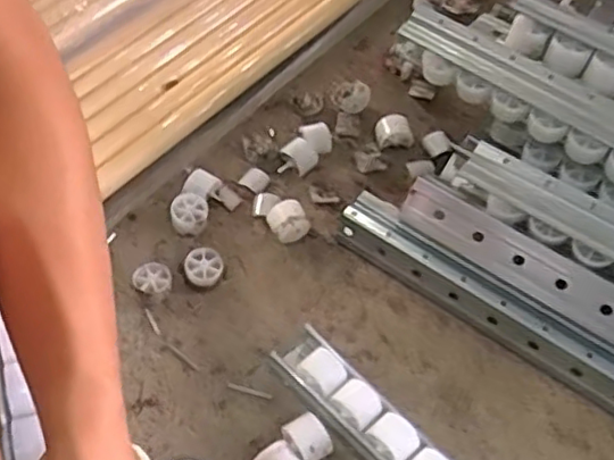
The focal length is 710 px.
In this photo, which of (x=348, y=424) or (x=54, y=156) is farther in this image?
(x=348, y=424)

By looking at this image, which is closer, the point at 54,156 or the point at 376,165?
the point at 54,156

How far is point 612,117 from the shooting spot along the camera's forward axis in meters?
0.639

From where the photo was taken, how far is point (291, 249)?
68.3 centimetres

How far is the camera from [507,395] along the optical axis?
24.34 inches

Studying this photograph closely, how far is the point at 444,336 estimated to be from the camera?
2.104 feet

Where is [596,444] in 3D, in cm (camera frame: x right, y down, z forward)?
(22.3, 16.9, 60.2)

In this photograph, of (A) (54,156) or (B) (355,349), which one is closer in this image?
(A) (54,156)

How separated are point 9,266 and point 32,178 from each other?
0.045m

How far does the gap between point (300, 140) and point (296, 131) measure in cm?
5.0

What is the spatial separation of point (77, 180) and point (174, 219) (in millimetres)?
326

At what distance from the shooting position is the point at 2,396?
0.401 metres

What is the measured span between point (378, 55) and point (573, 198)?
33.6 centimetres

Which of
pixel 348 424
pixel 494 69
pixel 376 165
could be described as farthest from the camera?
pixel 376 165

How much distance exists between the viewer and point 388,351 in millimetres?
634

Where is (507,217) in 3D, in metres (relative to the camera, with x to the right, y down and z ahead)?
(0.160, -0.010, 0.615)

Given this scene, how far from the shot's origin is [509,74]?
671mm

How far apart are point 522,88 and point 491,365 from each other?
243 millimetres

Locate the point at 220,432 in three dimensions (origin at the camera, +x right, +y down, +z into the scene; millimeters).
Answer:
(-71, 164, 573)

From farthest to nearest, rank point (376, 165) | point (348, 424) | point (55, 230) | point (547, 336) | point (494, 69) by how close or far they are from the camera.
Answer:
point (376, 165) → point (494, 69) → point (547, 336) → point (348, 424) → point (55, 230)

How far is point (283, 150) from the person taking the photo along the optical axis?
2.422 ft

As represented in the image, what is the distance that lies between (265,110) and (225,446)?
38.7 centimetres

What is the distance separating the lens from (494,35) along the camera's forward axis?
705mm
